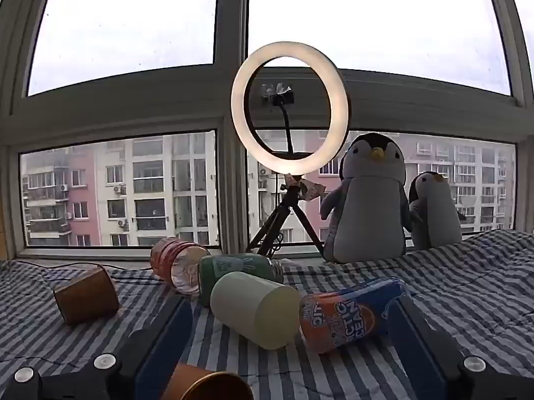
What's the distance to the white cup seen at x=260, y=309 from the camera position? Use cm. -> It's roughly 30.8 cm from the lens.
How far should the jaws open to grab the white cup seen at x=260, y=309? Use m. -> Around 0.068 m across.
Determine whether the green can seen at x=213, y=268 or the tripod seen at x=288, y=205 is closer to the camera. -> The green can is nearer.
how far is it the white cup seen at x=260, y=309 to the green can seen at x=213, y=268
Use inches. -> roughly 5.7 in
